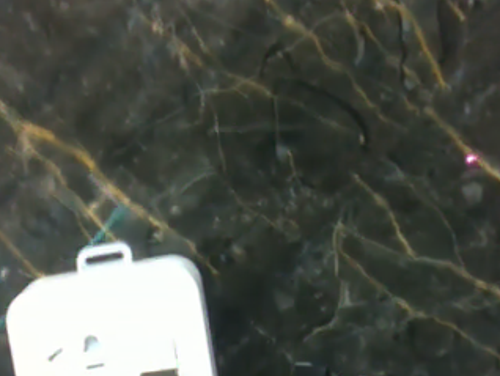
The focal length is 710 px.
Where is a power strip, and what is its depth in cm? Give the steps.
Pixel: (112, 339)
Endpoints: (11, 350), (206, 315)
Size in the image = √((206 − 11)² + (350 − 315)²) = 198 px
Actual size ≈ 7.2 cm
Distance = focal length × actual size / size in the image = 710 × 7.2 / 198 = 25.8 cm
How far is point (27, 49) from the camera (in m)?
0.280
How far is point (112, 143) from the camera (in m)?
0.283
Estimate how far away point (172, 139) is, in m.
0.284
